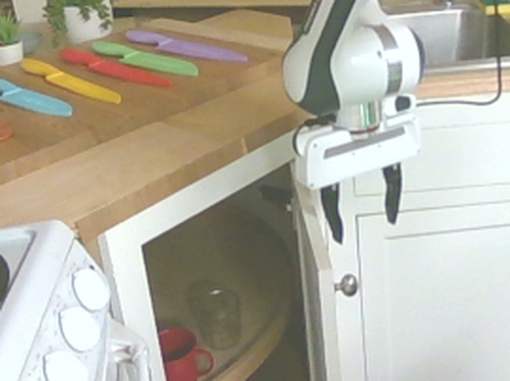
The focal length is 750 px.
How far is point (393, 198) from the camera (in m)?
1.11
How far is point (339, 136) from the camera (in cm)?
102.9
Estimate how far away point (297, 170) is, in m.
1.03
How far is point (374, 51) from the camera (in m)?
0.90
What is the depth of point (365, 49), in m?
0.90
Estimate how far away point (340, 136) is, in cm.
103.1
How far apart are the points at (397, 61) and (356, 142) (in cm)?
17.9
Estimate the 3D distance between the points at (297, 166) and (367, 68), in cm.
20.5
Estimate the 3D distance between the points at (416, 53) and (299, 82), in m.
0.15
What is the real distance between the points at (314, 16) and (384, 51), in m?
0.11
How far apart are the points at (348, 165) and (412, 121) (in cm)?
11.7
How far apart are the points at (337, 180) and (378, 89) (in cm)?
18.6
